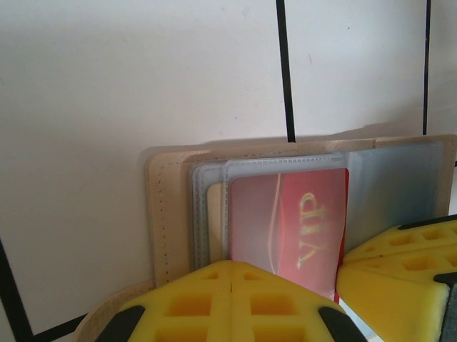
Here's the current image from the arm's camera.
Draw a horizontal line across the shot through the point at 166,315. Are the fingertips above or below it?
Above.
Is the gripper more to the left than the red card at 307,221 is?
Yep.
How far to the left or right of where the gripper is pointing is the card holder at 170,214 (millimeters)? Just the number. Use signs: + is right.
-19
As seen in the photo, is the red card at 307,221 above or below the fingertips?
Above.
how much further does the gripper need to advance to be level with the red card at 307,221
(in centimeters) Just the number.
1.9
